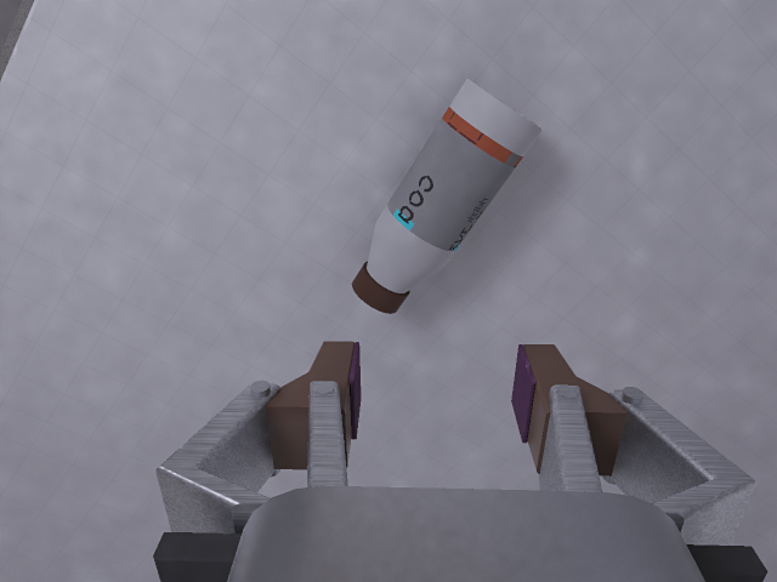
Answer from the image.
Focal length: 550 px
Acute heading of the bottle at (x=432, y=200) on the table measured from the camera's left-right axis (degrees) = 59
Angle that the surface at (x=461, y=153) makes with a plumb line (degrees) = 61
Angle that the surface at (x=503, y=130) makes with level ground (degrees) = 3
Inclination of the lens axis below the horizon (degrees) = 60
